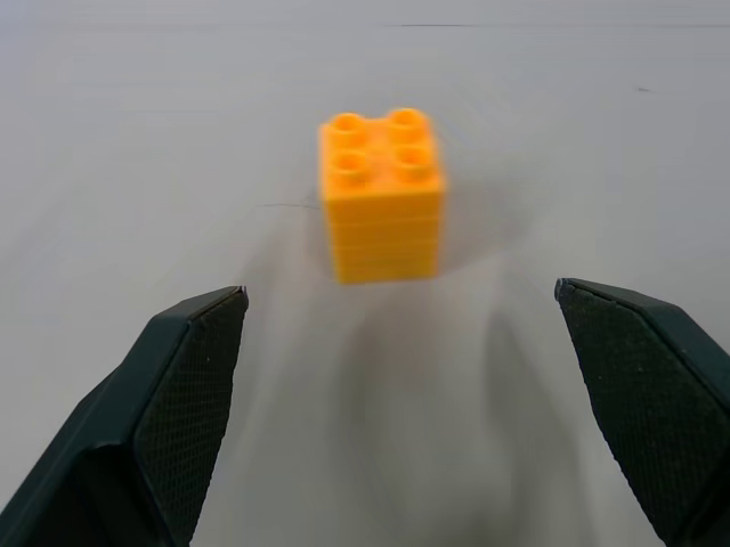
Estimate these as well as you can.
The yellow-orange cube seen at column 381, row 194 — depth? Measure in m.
0.111 meters
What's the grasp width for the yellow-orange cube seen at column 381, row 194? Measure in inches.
1.2 inches
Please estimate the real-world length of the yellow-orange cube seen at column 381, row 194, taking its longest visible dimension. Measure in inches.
1.9 inches
